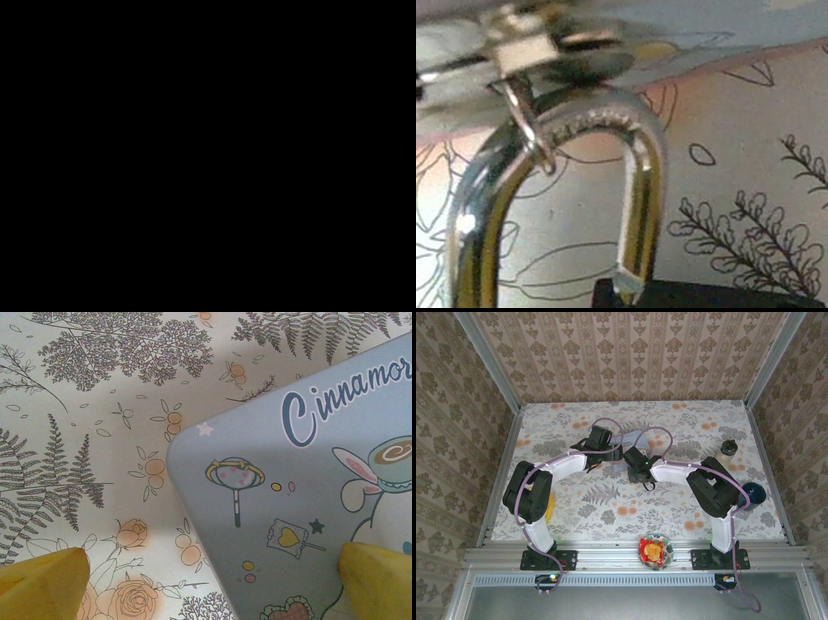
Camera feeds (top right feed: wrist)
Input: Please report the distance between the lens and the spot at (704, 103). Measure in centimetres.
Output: Somewhere near 9.6 centimetres.
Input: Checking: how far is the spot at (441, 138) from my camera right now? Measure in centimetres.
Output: 10.0 centimetres, roughly.
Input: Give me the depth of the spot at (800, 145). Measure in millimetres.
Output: 93 millimetres from the camera.
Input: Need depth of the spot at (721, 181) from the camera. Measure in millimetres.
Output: 95 millimetres.
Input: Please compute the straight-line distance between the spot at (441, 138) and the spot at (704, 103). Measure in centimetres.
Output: About 4.2 centimetres apart.
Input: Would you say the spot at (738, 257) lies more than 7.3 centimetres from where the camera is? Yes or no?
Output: yes
